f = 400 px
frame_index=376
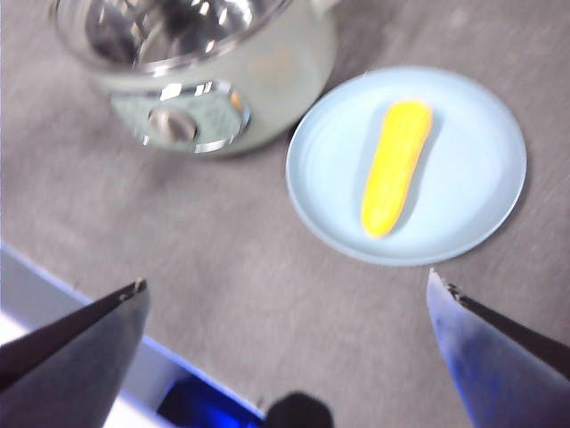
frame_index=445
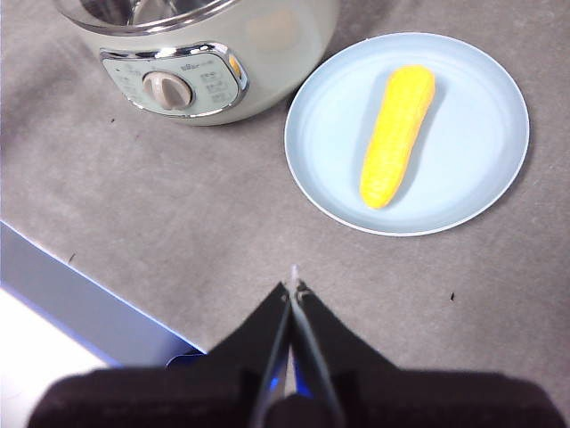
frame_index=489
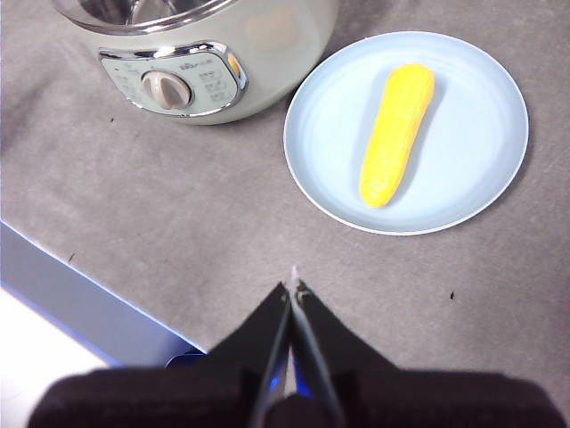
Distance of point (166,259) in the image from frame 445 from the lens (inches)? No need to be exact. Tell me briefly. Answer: About 15 inches from the camera.
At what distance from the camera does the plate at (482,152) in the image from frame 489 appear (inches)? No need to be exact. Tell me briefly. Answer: Close to 14 inches.
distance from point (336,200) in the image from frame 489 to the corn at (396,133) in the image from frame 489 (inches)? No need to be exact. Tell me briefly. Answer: Approximately 3 inches.
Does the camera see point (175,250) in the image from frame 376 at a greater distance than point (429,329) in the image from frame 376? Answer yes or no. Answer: yes
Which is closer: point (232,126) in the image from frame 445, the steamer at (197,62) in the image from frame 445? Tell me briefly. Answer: It looks like the steamer at (197,62) in the image from frame 445 is nearer.
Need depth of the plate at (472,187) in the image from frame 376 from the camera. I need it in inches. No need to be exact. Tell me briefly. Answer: 14 inches from the camera.
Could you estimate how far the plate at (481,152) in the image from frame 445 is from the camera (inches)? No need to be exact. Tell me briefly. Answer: Roughly 14 inches.
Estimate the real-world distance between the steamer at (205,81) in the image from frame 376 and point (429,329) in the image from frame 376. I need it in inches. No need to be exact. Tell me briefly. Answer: Looks like 10 inches.
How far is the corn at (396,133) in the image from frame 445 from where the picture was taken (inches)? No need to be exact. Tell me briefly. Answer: 13 inches, roughly.
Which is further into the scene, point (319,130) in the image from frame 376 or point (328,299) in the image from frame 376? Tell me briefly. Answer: Probably point (319,130) in the image from frame 376.
